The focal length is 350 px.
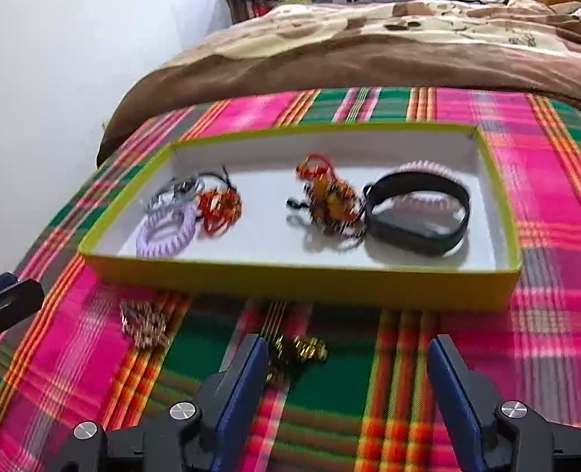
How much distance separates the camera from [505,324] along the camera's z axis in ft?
0.48

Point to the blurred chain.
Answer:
[144, 322]

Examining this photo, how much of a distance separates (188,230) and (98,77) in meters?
1.67

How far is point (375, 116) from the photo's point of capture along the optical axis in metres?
0.34

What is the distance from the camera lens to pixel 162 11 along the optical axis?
171.0cm

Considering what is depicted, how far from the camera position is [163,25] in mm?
1755

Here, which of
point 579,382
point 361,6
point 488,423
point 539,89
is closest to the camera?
point 488,423

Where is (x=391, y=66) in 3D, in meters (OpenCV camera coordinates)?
(0.202, -0.367, 0.660)

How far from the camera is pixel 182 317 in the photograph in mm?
201

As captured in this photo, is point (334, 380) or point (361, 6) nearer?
point (334, 380)

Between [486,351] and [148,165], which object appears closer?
[486,351]

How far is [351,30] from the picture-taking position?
2.928 feet

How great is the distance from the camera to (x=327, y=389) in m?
0.15

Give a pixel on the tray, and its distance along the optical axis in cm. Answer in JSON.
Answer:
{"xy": [302, 283], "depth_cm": 17.2}

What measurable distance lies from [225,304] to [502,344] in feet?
0.50

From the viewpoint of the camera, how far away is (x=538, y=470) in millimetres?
44

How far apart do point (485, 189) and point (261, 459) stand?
21.0cm

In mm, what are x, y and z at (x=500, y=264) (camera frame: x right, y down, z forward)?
(112, 14, 161)

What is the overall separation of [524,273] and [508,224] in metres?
0.03
